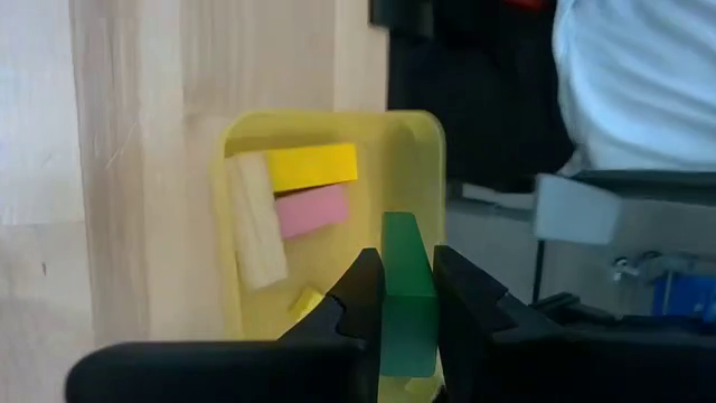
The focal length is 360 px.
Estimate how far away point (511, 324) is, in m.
0.062
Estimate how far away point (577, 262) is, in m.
2.208
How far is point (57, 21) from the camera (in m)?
0.160
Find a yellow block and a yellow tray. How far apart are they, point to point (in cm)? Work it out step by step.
Yellow block: pixel (307, 167), depth ≈ 21.9 cm
Yellow tray: pixel (396, 138), depth ≈ 24.6 cm
Offset across the image ≈ 6.1 cm
Depth offset = 24.6 − 21.9 = 2.7 cm
Straight-line distance = √(offset across the image² + depth offset²) = √(6.1² + 2.7²) = 6.7 cm
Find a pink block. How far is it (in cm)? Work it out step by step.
Position in the image: (314, 208)
Opposite edges: (307, 190), (316, 228)
Size in the image = √((316 − 307)² + (228 − 190)²) = 39 px
Actual size ≈ 2.5 cm
Distance = focal length × actual size / size in the image = 360 × 2.5 / 39 = 23.1 cm
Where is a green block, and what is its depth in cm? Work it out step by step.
Position in the image: (408, 343)
Opposite edges: (386, 294), (435, 294)
Size in the image = 435 − 386 = 49 px
Actual size ≈ 1.1 cm
Distance = focal length × actual size / size in the image = 360 × 1.1 / 49 = 8.1 cm
